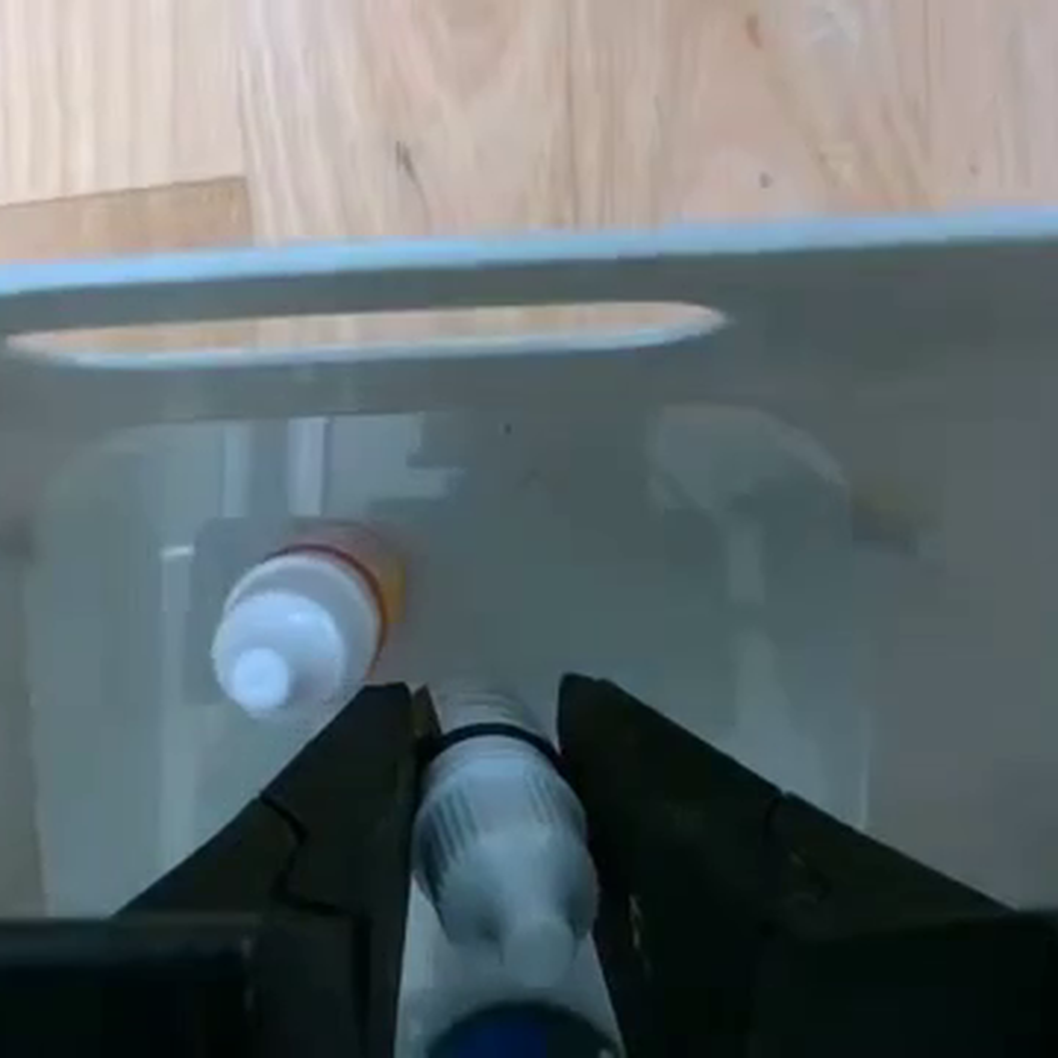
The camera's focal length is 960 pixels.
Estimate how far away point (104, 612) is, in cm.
14.0
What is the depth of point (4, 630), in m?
0.134
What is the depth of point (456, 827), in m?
0.082
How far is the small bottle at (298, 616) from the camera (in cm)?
10.5
